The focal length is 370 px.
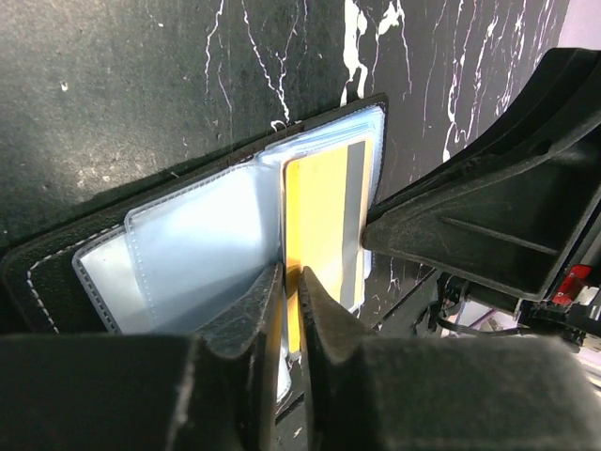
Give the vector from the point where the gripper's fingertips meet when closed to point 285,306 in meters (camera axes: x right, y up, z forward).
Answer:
(-0.001, -0.014, 0.004)

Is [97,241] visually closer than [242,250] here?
Yes

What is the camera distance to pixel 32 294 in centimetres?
8.5

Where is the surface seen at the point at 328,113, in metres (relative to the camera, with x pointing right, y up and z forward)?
(0.014, 0.047, 0.151)

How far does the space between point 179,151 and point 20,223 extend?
4.2cm

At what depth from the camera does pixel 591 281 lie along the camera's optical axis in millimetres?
151

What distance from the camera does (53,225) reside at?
0.277 ft

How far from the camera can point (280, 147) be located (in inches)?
5.10

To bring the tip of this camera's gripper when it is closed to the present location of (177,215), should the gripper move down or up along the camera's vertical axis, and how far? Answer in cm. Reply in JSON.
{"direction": "up", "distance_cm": 2.3}

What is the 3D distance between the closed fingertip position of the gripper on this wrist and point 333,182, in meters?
0.042

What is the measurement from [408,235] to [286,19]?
0.335 feet

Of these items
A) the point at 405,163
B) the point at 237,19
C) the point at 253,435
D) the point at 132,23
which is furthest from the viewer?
the point at 405,163

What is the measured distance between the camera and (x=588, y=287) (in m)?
0.150

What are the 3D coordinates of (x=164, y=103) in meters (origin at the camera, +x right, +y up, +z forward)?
(-0.034, 0.033, 0.097)

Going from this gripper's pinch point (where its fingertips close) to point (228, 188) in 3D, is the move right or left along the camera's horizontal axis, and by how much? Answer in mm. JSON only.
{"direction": "left", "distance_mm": 19}

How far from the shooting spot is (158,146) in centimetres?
9.9

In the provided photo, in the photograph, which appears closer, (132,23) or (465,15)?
(132,23)

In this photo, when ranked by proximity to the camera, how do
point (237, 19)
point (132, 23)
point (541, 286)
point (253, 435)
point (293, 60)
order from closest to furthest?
point (253, 435), point (132, 23), point (237, 19), point (293, 60), point (541, 286)

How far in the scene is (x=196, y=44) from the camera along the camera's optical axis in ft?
0.325

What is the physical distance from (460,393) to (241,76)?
107 mm

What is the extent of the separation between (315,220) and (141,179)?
0.073 metres

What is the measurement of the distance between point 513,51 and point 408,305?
10.11 inches

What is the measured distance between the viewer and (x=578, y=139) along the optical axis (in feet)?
0.438

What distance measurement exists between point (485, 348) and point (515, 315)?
0.428 metres

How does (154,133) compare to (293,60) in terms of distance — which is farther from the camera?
(293,60)

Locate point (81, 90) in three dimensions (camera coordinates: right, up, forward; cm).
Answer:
(-4.7, 3.1, 8.1)

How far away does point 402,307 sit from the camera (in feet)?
1.010
